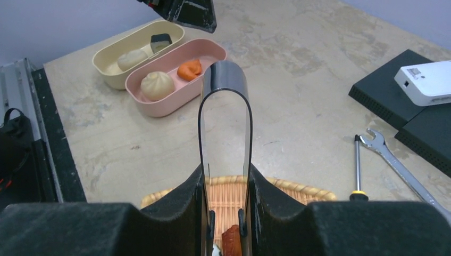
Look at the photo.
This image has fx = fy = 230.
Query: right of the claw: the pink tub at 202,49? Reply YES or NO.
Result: NO.
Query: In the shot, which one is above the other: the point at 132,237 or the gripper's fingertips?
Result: The gripper's fingertips.
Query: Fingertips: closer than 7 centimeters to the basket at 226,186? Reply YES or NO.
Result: NO.
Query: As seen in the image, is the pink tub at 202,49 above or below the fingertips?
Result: Above.
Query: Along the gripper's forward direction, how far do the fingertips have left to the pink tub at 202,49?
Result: 36.4 centimeters.
